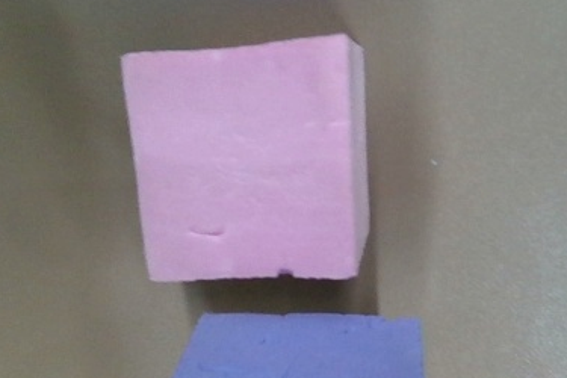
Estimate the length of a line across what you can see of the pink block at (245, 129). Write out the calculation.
Physical size ~ 6.0 cm
Endpoints: (241, 47), (253, 275)
Size in the image = sqrt((253 - 241)**2 + (275 - 47)**2) = 228 px
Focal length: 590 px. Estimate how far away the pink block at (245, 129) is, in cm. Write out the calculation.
Distance from the camera = focal length * physical size / size in the image = 590 * 6.0 / 228 = 15.5 cm
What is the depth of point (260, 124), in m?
0.15
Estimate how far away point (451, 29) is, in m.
0.19
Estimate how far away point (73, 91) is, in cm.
21.7
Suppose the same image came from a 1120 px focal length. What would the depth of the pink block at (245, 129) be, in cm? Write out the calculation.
Distance from the camera = focal length * physical size / size in the image = 1120 * 6.0 / 228 = 29.5 cm
